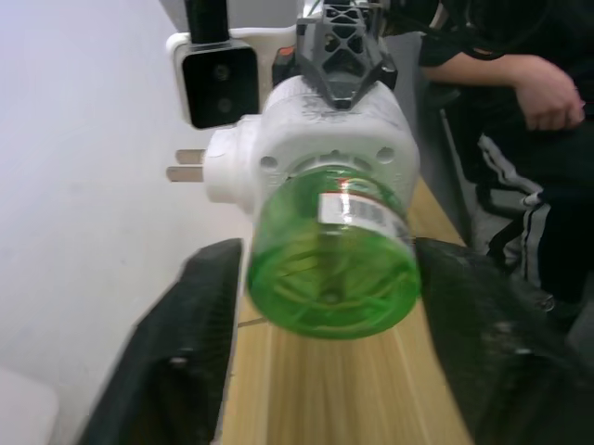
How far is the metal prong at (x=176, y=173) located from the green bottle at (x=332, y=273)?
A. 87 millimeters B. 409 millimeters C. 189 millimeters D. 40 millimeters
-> A. 87 millimeters
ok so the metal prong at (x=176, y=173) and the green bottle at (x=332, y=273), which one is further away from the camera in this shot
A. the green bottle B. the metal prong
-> B. the metal prong
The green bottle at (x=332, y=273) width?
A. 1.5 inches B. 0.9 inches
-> A. 1.5 inches
